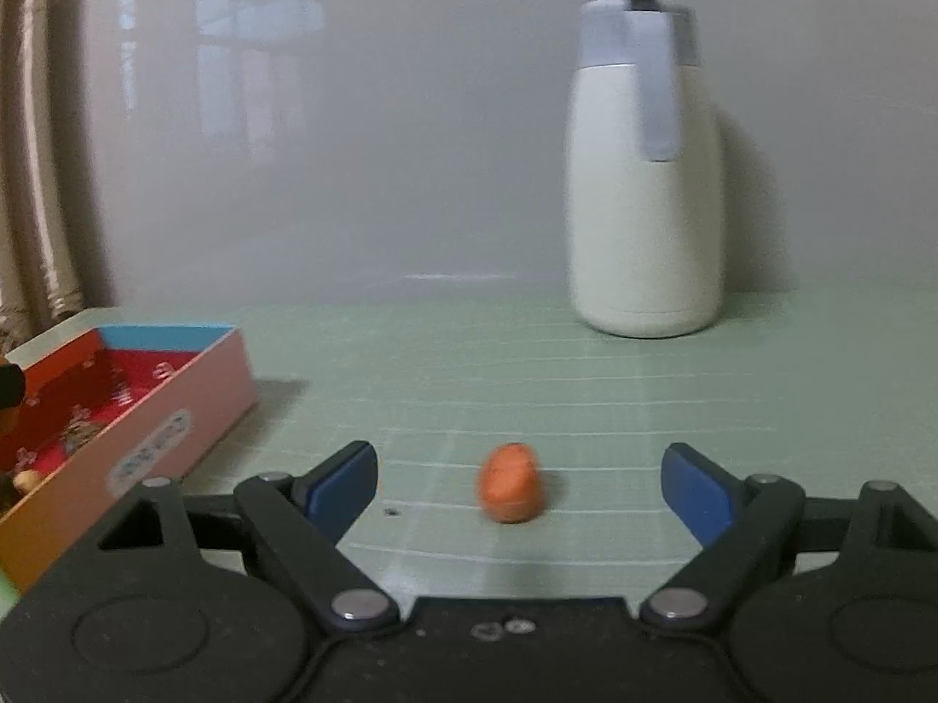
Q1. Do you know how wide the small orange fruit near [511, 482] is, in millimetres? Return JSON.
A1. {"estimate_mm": 31}

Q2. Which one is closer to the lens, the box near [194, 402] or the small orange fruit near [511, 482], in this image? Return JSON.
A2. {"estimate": "small orange fruit"}

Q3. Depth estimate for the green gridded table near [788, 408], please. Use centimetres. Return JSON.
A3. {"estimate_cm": 30.3}

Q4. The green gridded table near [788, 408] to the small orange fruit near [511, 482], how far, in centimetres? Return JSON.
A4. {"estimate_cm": 18.6}

